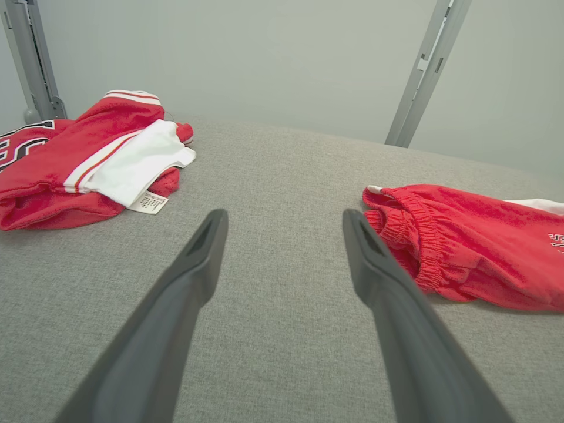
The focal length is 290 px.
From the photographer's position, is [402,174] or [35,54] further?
[35,54]

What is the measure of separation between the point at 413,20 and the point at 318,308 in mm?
732

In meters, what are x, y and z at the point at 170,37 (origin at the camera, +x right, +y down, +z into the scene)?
(-0.283, -0.441, 0.694)

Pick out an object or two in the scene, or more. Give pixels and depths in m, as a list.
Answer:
- shorts [494,252]: 0.243 m

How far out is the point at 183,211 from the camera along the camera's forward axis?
0.29m

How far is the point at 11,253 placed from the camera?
226 millimetres

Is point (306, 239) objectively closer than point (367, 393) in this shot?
No

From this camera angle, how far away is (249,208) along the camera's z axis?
30.3 cm

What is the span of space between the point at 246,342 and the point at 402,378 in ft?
0.54

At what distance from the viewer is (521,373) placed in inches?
8.61

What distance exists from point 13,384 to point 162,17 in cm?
77.9

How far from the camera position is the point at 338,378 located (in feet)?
0.66

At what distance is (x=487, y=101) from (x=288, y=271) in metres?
0.81

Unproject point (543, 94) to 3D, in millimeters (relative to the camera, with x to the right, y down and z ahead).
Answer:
(692, -309, 729)

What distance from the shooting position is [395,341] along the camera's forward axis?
6.4 cm

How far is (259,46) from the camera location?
2.297 feet

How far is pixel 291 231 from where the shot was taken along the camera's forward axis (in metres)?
0.29
